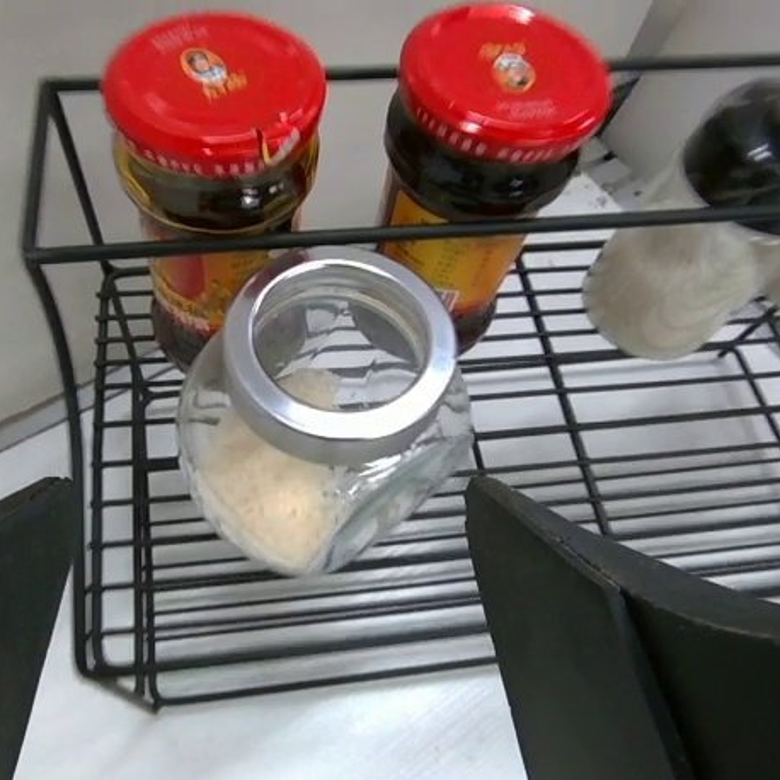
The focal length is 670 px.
<question>Tell me which is closer to the gripper: the jar at <315, 443> or the rack at <697, 458>.</question>
<answer>the jar</answer>
